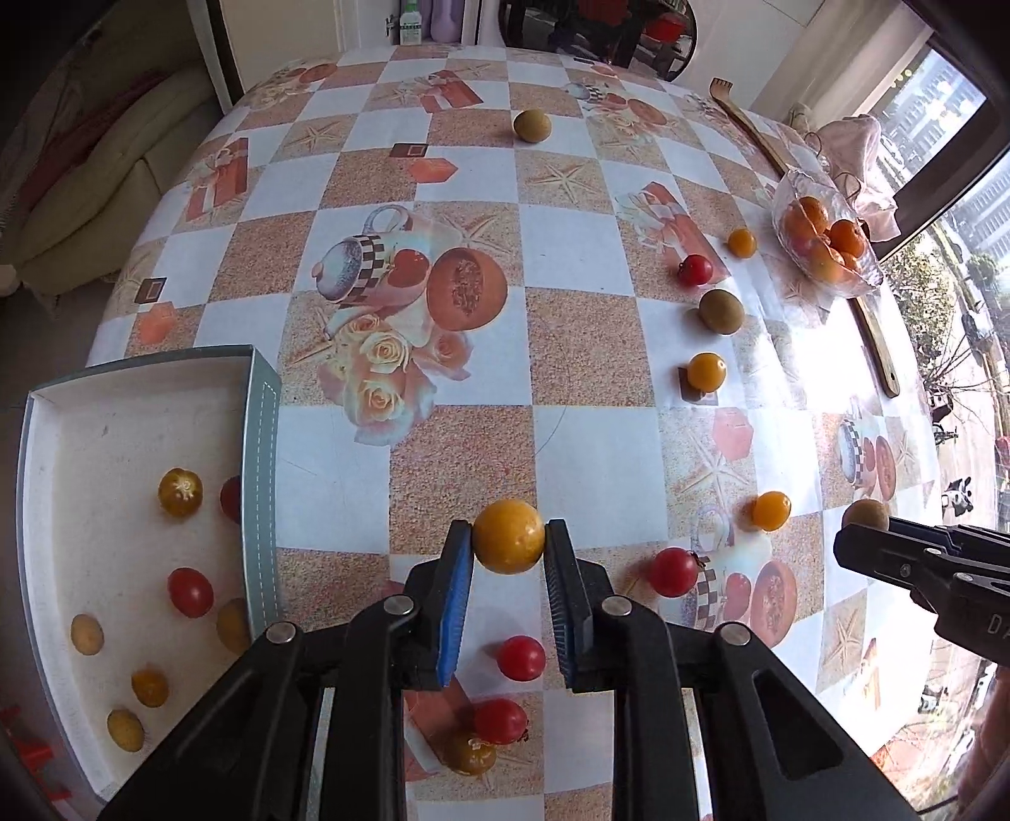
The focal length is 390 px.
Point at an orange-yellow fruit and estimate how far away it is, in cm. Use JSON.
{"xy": [510, 525], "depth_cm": 11.1}
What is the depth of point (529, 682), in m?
0.148
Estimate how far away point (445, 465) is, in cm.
16.9
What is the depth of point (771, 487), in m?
0.187
